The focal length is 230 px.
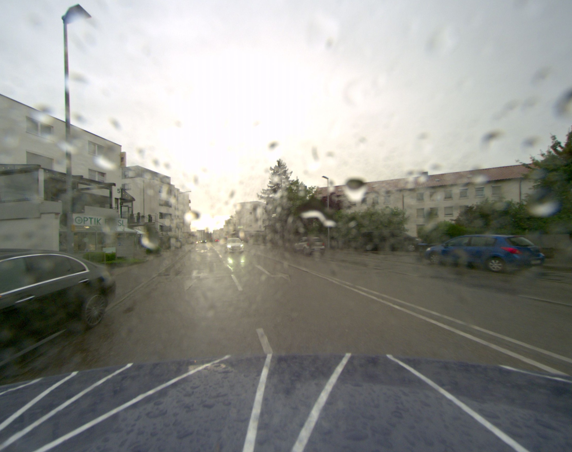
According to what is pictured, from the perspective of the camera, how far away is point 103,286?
14.0 feet

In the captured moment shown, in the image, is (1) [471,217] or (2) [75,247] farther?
(1) [471,217]

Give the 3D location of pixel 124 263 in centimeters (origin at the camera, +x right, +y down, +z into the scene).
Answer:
(-1036, 238, 1410)

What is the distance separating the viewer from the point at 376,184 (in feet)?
150

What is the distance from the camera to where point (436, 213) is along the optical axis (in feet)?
130

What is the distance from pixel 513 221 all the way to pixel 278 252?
1998 cm

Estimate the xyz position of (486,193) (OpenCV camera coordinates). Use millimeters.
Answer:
(29702, -4641, 37152)

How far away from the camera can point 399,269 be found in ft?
38.1

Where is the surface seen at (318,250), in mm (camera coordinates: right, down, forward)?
(2371, 1843, 17663)

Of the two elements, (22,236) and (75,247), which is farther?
(75,247)

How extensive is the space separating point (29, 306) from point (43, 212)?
61.4ft

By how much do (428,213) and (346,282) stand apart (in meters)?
38.3

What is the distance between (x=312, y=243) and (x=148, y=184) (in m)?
43.4

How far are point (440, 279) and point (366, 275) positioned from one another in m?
2.56

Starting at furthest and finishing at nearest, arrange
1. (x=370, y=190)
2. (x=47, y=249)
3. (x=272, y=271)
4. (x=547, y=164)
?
(x=370, y=190), (x=547, y=164), (x=47, y=249), (x=272, y=271)

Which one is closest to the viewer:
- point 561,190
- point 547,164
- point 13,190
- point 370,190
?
point 13,190

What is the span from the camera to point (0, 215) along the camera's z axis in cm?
1595

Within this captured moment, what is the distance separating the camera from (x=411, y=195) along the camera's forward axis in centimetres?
4091

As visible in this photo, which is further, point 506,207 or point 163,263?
point 506,207

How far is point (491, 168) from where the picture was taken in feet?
134

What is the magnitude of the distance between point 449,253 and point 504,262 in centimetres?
220

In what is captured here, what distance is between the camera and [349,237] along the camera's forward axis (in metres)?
27.0

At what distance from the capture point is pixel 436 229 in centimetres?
2245
